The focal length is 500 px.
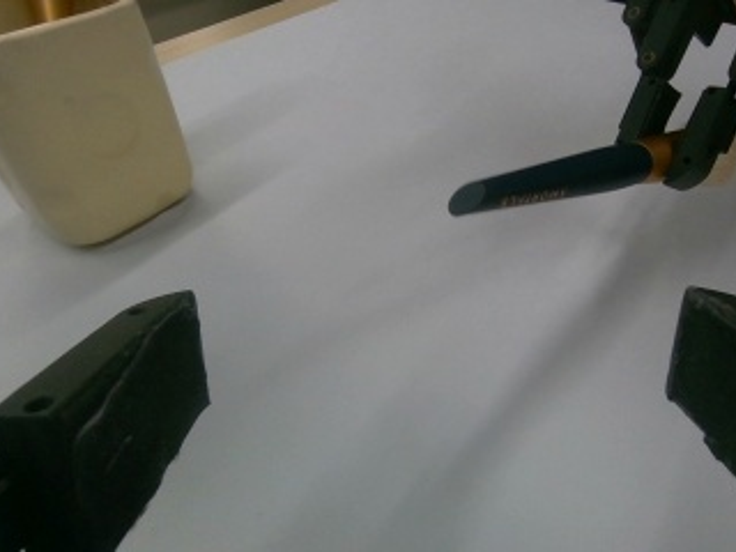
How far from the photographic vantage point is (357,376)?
213 millimetres

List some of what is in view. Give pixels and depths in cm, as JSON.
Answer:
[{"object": "cup", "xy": [72, 118], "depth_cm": 22.7}]

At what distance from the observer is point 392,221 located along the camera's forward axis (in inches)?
11.14

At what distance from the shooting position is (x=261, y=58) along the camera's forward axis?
0.444 meters

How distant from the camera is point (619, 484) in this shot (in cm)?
17.7

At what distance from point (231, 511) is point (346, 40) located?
425mm

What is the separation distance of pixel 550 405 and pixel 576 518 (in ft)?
0.143

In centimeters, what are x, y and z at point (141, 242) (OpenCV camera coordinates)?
(-12.4, -1.8, 27.8)

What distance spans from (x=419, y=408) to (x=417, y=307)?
54 mm

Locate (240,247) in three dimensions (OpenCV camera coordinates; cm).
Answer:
(-6.9, -1.5, 27.2)

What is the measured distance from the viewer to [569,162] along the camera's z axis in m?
0.164

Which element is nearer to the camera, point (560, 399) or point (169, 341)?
point (169, 341)

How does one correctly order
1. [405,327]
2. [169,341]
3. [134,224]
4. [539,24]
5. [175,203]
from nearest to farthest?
[169,341] < [405,327] < [134,224] < [175,203] < [539,24]

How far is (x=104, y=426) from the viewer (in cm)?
6.5

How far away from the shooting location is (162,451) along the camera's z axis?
78 mm

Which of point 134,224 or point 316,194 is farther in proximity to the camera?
point 316,194

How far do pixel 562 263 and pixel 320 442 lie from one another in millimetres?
153

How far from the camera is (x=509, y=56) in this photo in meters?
0.438
